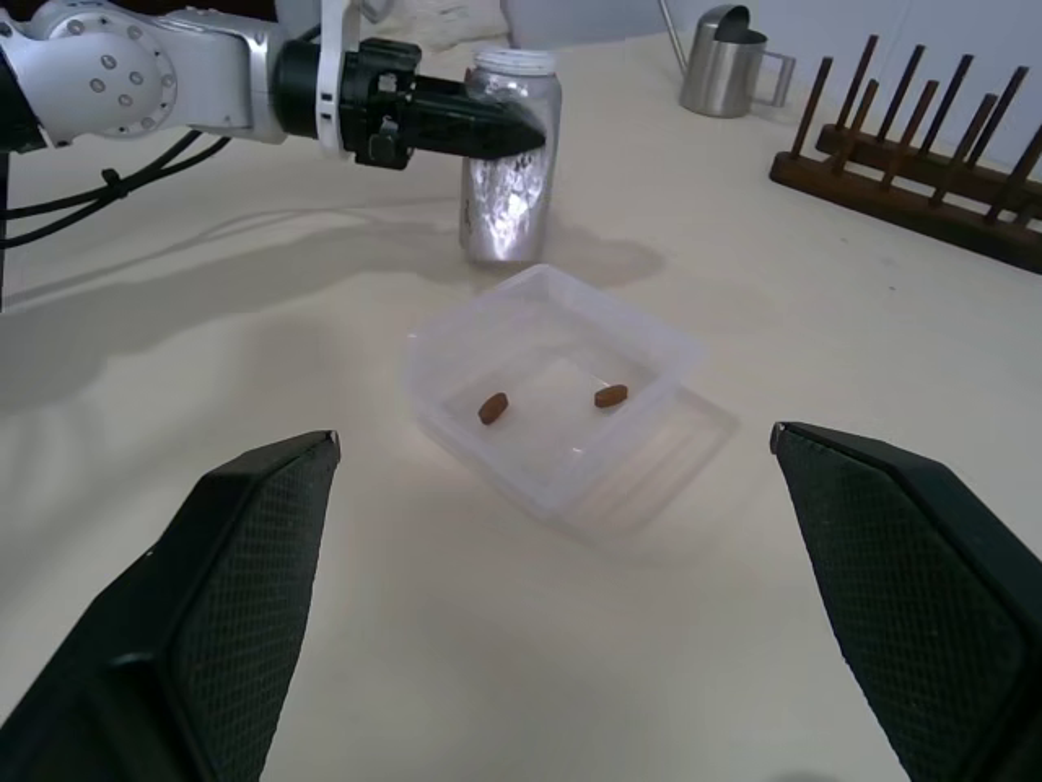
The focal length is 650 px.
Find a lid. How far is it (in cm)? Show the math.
Position in the image: (500, 61)
Opposite edges: (475, 59), (555, 65)
Apparent size = sqrt((555 - 475)^2 + (65 - 59)^2) = 80 px
Physical size: about 4.1 cm
Distance from the camera = focal length * physical size / apparent size = 650 * 4.1 / 80 = 33.3 cm
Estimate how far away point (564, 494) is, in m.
0.265
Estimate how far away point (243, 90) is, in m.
0.319
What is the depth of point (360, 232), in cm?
42.5
